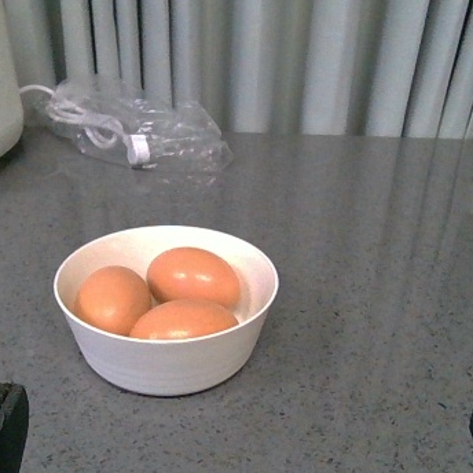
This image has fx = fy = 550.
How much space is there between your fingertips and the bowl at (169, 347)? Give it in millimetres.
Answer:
148mm.
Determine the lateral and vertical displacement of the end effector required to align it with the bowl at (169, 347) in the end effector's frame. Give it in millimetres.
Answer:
20mm left, 81mm down.
